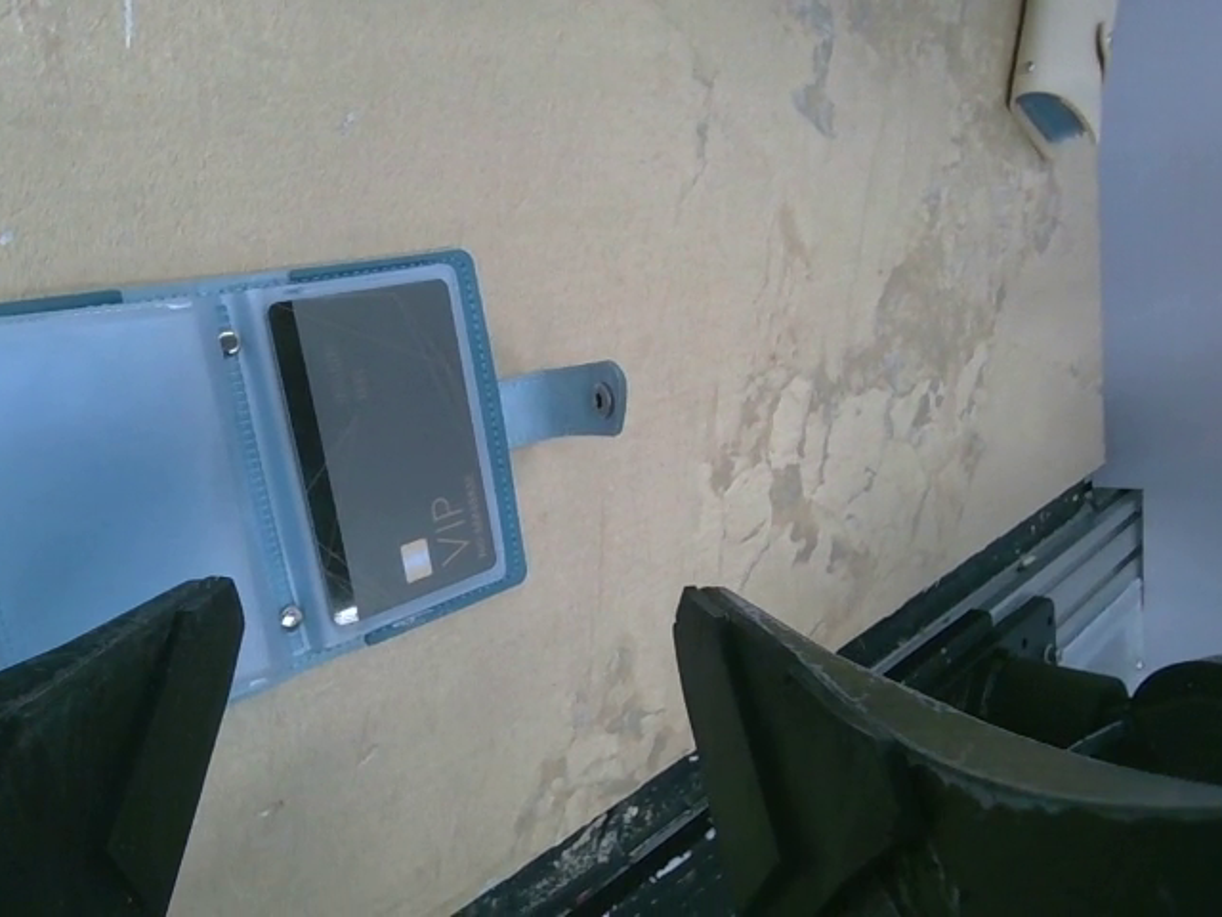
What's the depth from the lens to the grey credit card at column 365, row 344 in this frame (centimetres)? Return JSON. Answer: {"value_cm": 21.8}
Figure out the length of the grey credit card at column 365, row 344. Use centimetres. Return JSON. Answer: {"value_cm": 8.5}
